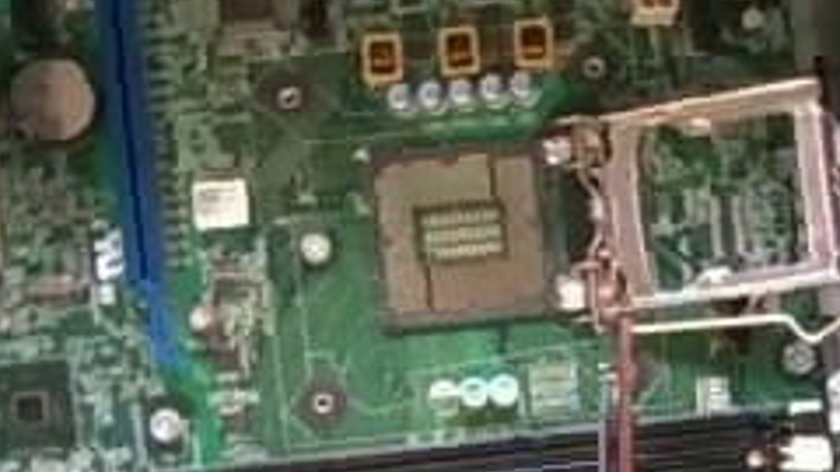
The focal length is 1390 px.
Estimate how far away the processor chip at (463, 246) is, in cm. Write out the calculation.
True size: about 4.0 cm
Edges: (454, 154), (470, 318)
Size in pixels = sqrt((470 - 454)^2 + (318 - 154)^2) = 165 px
Distance from the camera = focal length * true size / size in pixels = 1390 * 4.0 / 165 = 33.7 cm
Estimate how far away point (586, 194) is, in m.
0.340
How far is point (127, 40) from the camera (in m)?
0.329
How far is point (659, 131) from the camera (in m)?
0.341
